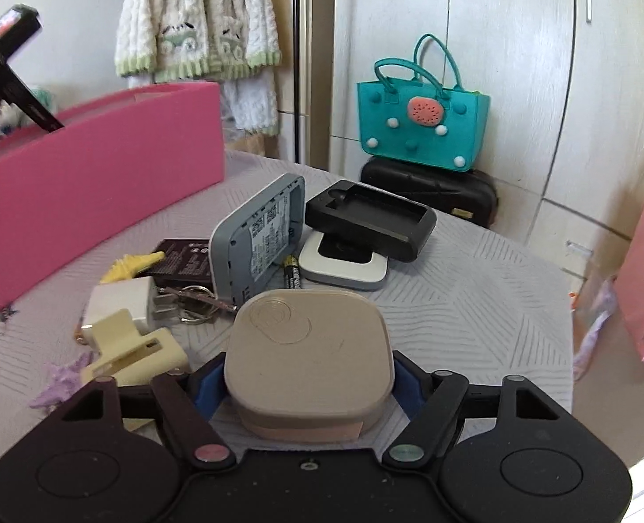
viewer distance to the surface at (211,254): 16.0 cm.
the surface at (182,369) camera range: 12.8 cm.
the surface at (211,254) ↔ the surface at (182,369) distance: 6.0 cm.
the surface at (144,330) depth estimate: 15.0 cm.
